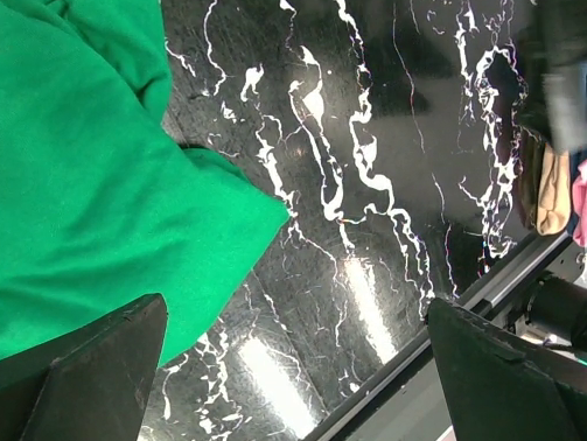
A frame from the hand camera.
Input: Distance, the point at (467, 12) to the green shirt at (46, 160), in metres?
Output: 0.319
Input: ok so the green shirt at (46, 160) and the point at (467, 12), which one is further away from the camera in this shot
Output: point at (467, 12)
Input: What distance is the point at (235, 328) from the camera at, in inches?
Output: 12.6
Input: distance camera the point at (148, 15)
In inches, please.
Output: 8.6
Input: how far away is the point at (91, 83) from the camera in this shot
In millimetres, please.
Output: 197
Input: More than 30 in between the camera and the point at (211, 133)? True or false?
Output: False.
